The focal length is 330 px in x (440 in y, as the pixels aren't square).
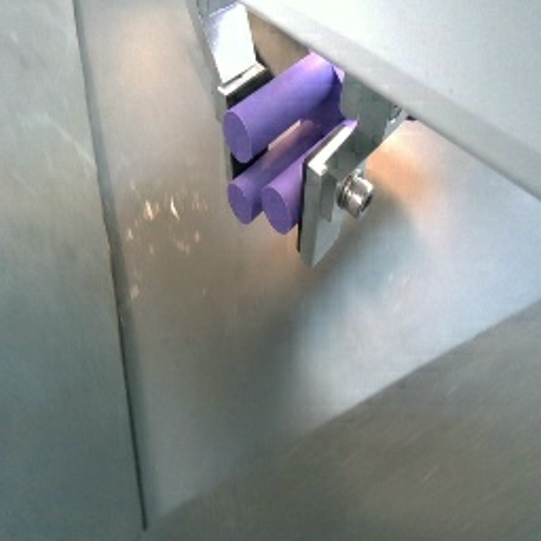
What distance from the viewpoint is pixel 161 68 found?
0.294m

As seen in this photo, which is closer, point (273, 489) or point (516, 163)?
point (516, 163)

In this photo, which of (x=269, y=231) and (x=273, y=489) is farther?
(x=269, y=231)

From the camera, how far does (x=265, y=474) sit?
121 mm

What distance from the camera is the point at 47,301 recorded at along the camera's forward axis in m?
0.135

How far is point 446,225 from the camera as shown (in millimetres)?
206

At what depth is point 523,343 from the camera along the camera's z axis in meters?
0.139

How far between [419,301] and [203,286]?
117 mm

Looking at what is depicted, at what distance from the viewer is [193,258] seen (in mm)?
190

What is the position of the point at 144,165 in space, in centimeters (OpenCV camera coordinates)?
(-8.3, -5.5, 22.9)

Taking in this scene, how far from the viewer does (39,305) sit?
13.2 centimetres

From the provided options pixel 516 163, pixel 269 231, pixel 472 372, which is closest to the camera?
pixel 516 163

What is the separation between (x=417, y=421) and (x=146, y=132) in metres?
0.227

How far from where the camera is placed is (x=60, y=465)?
107mm

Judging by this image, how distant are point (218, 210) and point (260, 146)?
0.091m

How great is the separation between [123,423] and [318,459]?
0.077 metres

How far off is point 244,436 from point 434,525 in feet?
0.266

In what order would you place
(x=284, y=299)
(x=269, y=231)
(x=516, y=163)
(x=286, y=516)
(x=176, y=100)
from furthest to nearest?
1. (x=176, y=100)
2. (x=269, y=231)
3. (x=284, y=299)
4. (x=286, y=516)
5. (x=516, y=163)

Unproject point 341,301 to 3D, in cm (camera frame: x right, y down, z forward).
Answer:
(4.1, 1.2, 17.7)

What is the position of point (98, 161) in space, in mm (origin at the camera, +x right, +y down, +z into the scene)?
(-117, -57, 230)

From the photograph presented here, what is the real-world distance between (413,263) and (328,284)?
0.172 ft

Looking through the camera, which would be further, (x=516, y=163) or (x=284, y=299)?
(x=284, y=299)

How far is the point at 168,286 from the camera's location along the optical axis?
0.180 metres
